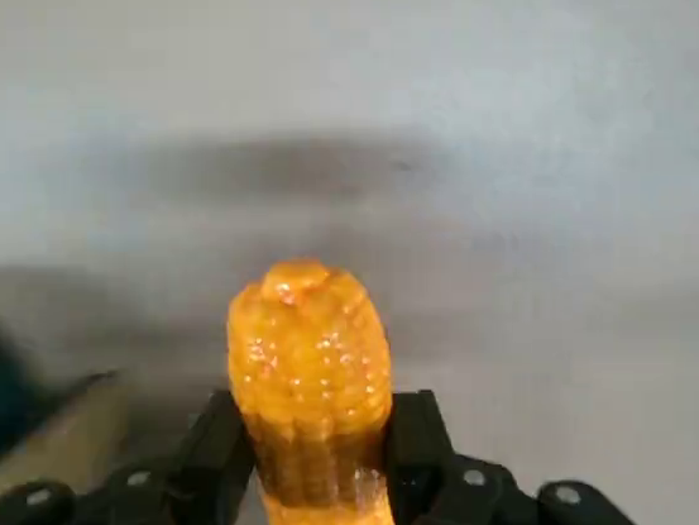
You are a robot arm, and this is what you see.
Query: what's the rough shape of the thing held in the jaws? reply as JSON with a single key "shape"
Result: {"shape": "cylinder with a rounded end"}
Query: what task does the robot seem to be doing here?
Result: gripping a corn cob
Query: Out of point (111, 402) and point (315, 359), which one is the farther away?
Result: Point (111, 402) is more distant.
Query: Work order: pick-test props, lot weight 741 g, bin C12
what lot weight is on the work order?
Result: 741 g
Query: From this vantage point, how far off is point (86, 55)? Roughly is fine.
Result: Close to 0.23 m.
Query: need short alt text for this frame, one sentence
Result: A black gripper holds a shiny yellow-orange corn cob above a blurry grey surface.
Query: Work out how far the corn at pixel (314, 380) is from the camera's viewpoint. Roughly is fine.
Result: Close to 0.11 m.
